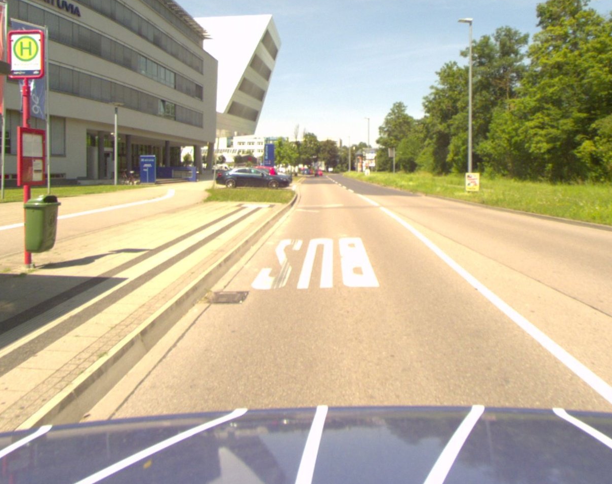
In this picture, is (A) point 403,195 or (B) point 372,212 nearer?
(B) point 372,212

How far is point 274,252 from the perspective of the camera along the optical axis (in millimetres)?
9256

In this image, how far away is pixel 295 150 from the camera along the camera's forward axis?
7168cm

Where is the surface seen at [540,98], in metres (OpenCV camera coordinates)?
(18.69, -11.37, 34.68)

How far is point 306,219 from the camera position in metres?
14.5

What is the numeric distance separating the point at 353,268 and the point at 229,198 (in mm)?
12280

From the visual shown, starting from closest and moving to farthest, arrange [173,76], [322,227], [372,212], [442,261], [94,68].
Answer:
[442,261]
[322,227]
[372,212]
[94,68]
[173,76]

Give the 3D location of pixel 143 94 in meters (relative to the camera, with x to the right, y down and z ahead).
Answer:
(-14.24, -13.00, 39.78)

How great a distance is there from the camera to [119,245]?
8893 millimetres

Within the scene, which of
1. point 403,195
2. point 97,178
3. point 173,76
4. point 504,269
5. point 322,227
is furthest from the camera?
point 173,76

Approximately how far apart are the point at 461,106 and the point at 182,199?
50.8 m

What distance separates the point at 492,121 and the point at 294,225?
44.9 metres

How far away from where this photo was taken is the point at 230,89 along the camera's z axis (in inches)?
2672

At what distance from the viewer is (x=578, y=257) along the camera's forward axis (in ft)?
28.1

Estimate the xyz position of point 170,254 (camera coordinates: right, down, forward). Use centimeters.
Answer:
(-231, 18, 814)

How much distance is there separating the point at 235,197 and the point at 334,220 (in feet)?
21.9

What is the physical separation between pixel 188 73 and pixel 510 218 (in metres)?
43.4

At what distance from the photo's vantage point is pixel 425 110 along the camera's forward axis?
2526 inches

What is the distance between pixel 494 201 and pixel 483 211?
120cm

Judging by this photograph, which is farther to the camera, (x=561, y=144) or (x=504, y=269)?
(x=561, y=144)

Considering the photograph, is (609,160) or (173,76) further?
(173,76)

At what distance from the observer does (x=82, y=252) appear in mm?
8125

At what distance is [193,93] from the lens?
168 ft
